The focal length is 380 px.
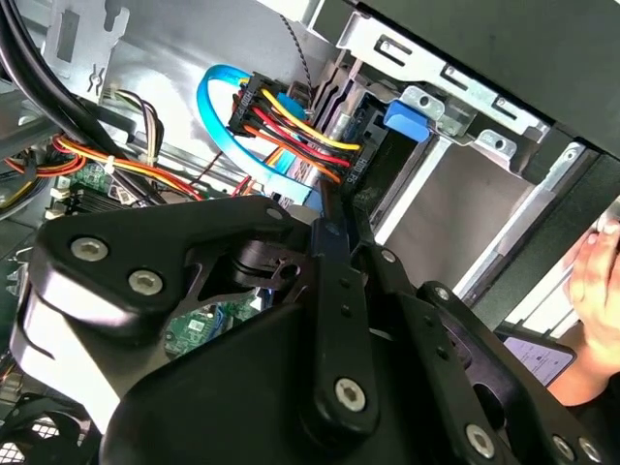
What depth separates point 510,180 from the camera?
188mm

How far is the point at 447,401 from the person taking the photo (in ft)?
0.227

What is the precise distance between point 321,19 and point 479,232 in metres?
0.136

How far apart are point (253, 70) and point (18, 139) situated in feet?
0.507

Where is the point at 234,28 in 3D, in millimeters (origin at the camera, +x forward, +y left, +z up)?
(265, 52, 141)

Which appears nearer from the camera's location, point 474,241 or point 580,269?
point 474,241

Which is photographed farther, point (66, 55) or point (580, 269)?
point (580, 269)

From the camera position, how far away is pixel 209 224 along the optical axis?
9.5cm

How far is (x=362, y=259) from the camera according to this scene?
4.96 inches

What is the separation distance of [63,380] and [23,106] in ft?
0.689

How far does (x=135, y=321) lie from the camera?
0.067 meters

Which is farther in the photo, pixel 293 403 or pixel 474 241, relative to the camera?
pixel 474 241

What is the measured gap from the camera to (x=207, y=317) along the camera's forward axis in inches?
14.33

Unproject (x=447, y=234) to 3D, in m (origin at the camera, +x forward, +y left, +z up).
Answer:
(0.230, -0.083, -0.003)

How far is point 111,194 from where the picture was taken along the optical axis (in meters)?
0.294

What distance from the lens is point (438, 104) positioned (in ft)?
0.457

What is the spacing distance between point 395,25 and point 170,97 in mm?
215
